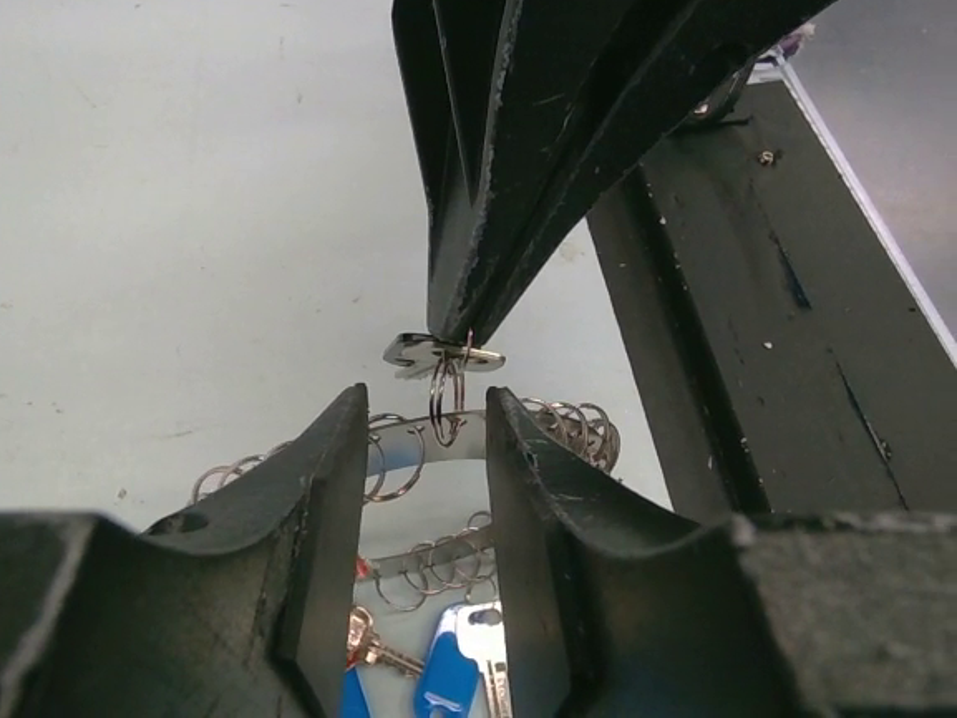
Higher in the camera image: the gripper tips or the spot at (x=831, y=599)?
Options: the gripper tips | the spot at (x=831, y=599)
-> the gripper tips
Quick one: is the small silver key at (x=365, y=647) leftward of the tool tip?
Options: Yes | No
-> Yes
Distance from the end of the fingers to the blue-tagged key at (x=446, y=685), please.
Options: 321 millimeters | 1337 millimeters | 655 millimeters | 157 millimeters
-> 157 millimeters
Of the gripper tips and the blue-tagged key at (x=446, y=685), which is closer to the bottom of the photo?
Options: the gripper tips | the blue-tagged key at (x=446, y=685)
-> the blue-tagged key at (x=446, y=685)
